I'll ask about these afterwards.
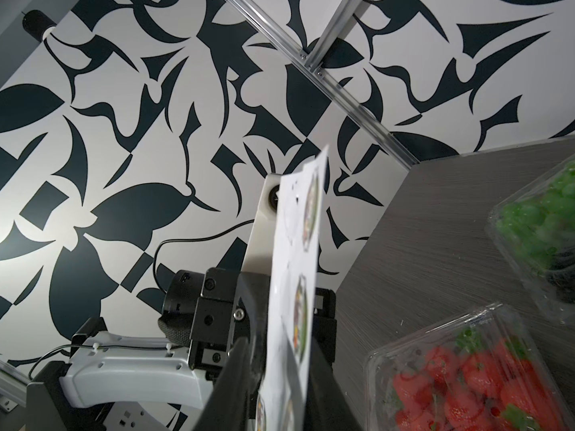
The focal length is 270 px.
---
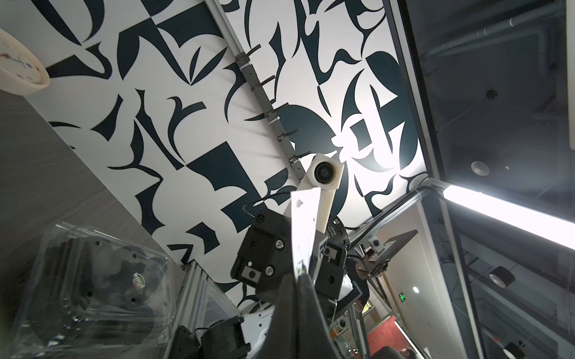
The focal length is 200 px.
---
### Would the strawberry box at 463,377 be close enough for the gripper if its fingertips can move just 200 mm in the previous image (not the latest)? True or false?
False

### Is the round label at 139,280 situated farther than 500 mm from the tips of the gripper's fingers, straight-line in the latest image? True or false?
False

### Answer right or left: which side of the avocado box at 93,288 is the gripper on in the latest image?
right

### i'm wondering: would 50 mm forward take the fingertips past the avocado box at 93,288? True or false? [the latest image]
False

